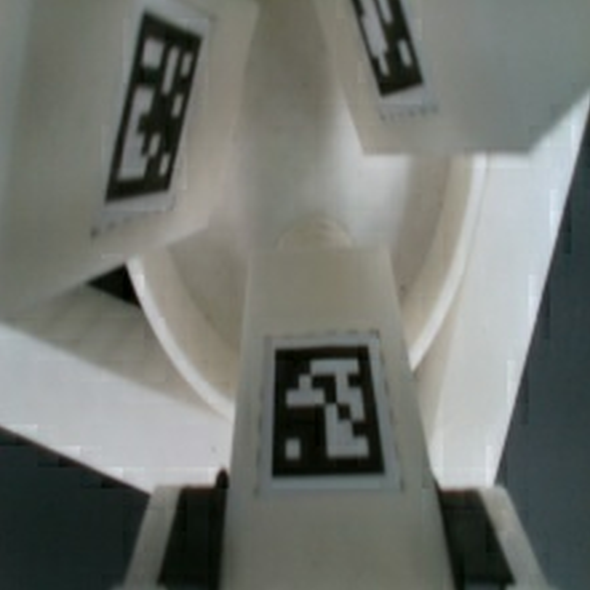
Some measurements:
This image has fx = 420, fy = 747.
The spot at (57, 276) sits 0.07m from the camera.
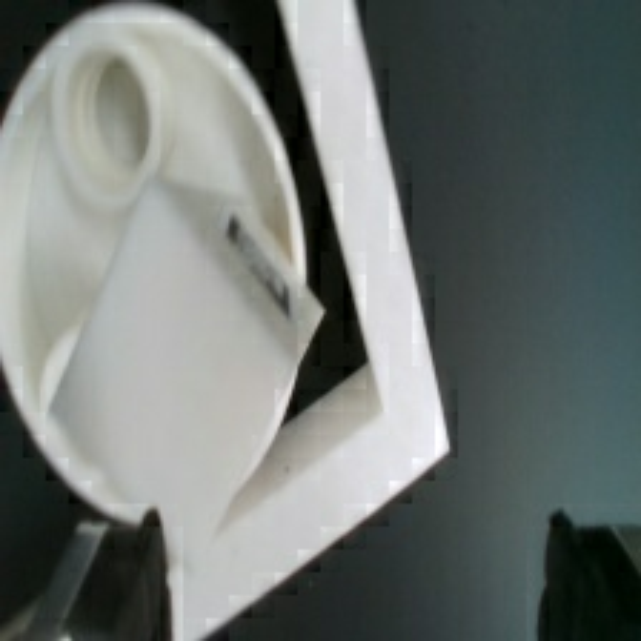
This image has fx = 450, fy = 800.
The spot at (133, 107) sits 0.16m from the camera.
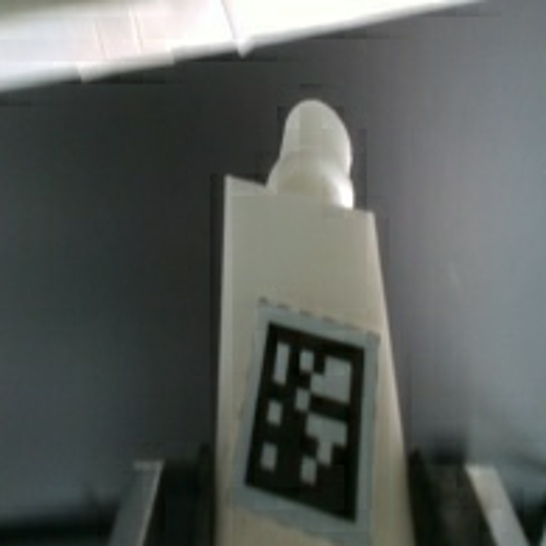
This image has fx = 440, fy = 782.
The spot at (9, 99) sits 0.28m from the camera.
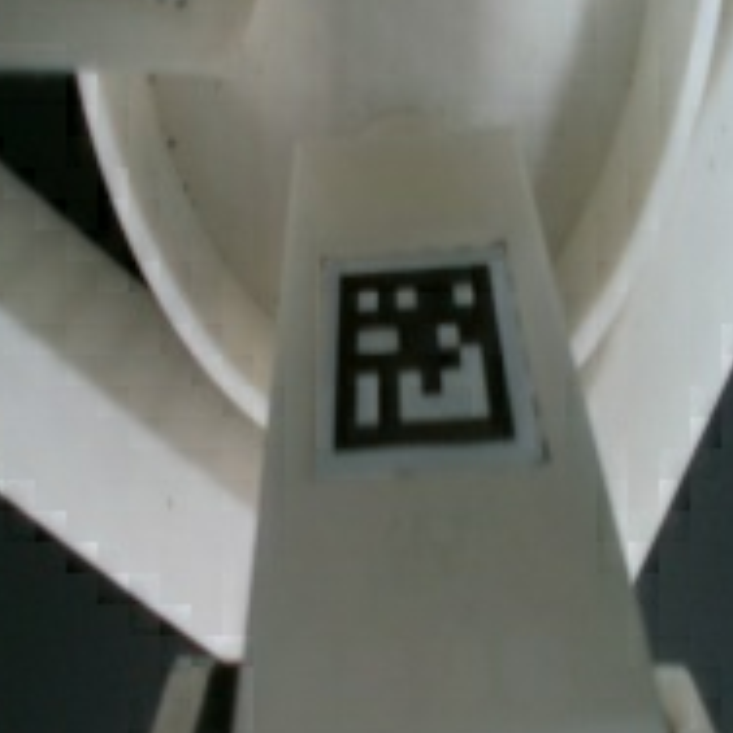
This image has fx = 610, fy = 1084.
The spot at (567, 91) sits 0.12m from the camera.
